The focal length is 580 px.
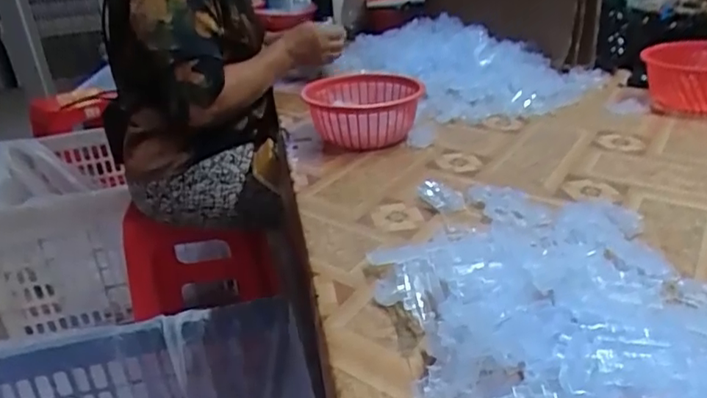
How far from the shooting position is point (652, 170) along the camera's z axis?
72.7 centimetres

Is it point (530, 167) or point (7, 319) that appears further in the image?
point (7, 319)

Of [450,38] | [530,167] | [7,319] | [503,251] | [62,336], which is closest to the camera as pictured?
[503,251]

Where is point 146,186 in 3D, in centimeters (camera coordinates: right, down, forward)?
(-41.9, -2.5, 117.4)

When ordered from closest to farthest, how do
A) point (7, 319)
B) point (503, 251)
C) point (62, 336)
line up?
point (503, 251) → point (62, 336) → point (7, 319)

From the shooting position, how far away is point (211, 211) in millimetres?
1180

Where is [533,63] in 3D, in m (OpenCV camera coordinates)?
(0.330, -0.248, 1.061)

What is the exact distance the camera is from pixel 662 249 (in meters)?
0.56

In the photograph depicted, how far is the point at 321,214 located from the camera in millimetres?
700

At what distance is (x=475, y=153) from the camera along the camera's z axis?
81.0cm

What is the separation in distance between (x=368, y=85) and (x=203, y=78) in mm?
318

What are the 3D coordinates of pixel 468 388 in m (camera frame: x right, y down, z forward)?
(0.080, 0.131, 0.402)

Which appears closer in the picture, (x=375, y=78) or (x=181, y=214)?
(x=375, y=78)

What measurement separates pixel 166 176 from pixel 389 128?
550mm

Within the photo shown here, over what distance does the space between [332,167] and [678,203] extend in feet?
1.40

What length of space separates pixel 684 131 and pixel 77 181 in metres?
1.86

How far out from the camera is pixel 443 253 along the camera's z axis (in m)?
0.53

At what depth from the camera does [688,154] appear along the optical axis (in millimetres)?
755

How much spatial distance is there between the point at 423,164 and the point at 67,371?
73.2 cm

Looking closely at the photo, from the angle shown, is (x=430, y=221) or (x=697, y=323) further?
(x=430, y=221)

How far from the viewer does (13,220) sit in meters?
1.55

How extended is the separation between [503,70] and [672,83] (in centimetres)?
26.1

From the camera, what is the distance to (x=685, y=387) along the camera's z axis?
0.35 m
